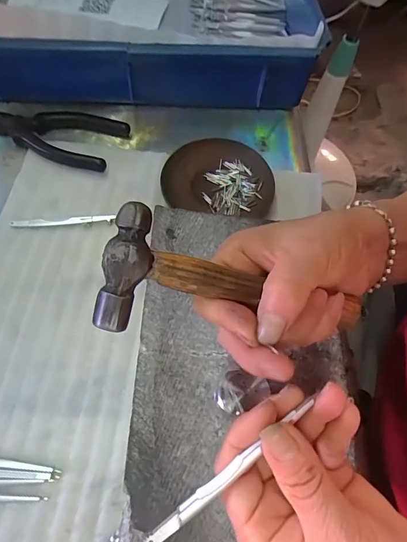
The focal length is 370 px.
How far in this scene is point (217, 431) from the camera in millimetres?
248

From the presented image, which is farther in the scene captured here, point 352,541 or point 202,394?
point 202,394

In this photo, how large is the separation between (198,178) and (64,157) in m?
0.148

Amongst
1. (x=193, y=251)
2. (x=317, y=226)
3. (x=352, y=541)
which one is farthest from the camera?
(x=193, y=251)

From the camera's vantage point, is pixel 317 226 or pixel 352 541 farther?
pixel 317 226

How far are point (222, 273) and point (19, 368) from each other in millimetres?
214

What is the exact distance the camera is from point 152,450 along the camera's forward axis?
23.9 cm

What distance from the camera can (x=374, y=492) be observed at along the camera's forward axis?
201 millimetres

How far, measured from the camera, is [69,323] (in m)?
0.333

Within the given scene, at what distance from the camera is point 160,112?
453mm

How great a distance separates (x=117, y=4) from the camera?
55.5 centimetres

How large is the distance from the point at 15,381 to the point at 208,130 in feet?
1.146

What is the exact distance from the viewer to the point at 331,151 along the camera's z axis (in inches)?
49.24

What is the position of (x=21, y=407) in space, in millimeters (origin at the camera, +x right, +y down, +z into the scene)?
(-147, 111, 297)

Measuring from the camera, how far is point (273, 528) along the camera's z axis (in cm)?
17.3

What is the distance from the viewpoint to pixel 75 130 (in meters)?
0.432

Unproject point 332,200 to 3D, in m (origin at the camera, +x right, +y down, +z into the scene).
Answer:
(0.376, -0.205, 1.106)

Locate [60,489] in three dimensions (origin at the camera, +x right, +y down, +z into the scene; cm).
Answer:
(-10.6, 16.3, 27.3)

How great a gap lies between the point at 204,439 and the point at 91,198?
0.887 feet

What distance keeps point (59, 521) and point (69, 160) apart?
33.6cm

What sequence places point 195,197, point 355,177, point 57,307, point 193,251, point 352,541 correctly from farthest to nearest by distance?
point 355,177 → point 195,197 → point 57,307 → point 193,251 → point 352,541

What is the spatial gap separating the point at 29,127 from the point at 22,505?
0.373m

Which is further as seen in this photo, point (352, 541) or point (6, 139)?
point (6, 139)
